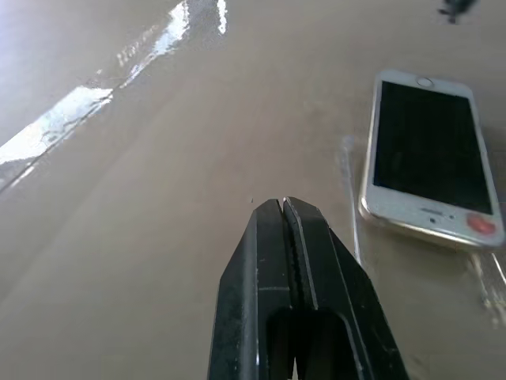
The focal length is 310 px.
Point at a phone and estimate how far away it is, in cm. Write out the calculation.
Pixel: (430, 154)
Edges: (367, 151), (490, 169)
Size in pixels = sqrt((490 - 367)^2 + (169 - 151)^2) = 124 px
True size: about 5.8 cm
Depth = focal length * true size / size in pixels = 310 * 5.8 / 124 = 14.5 cm
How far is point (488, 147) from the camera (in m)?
0.17
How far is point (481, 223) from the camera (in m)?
0.12
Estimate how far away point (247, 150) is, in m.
0.16
